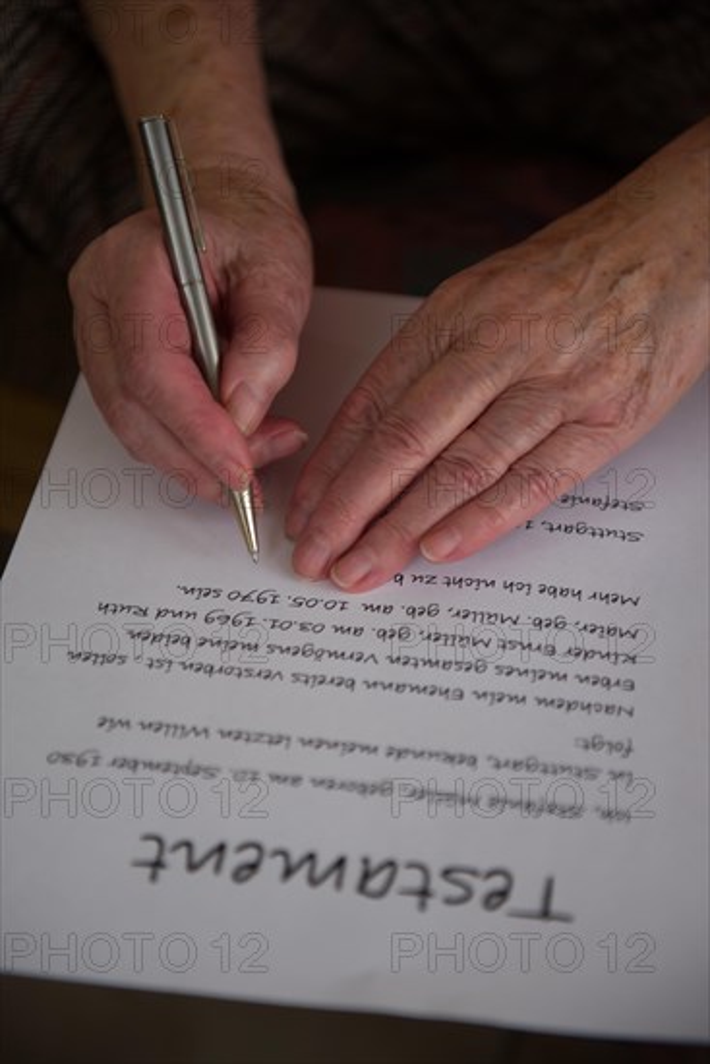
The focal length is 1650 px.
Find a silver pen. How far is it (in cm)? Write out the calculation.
Position in the image: (188, 273)
Endpoints: (157, 115), (254, 560)
Span in pixels = sqrt((254 - 157)**2 + (560 - 115)**2) = 455 px
Real span ~ 12.5 cm
Depth = focal length * real span / span in pixels = 1650 * 12.5 / 455 = 45.3 cm
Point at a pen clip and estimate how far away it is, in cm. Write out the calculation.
Position in the image: (186, 188)
Endpoints: (169, 118), (204, 252)
Span in pixels = sqrt((204 - 169)**2 + (252 - 118)**2) = 138 px
Real span ~ 3.8 cm
Depth = focal length * real span / span in pixels = 1650 * 3.8 / 138 = 45.4 cm
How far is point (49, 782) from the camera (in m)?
0.43
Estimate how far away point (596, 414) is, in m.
0.47
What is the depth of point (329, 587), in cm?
46.1
